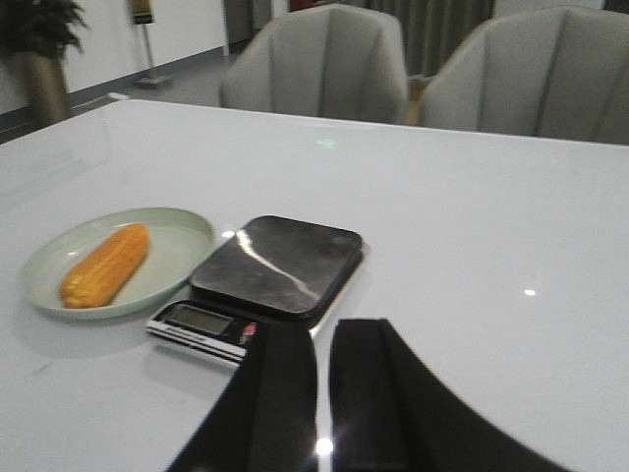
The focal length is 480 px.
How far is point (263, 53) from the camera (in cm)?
124.2
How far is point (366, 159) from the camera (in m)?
0.78
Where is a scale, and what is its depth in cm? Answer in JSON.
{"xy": [282, 269], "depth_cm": 46.1}
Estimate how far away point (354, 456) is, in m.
0.07
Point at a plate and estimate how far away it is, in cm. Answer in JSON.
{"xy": [182, 236], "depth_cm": 58.1}
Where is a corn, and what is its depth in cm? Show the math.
Location: (92, 282)
Endpoints: (93, 251), (122, 286)
Apparent size = sqrt((122 - 93)^2 + (286 - 251)^2) = 45 px
Real size ≈ 4.6 cm
Distance from the camera = focal length * real size / apparent size = 480 * 4.6 / 45 = 49.1 cm
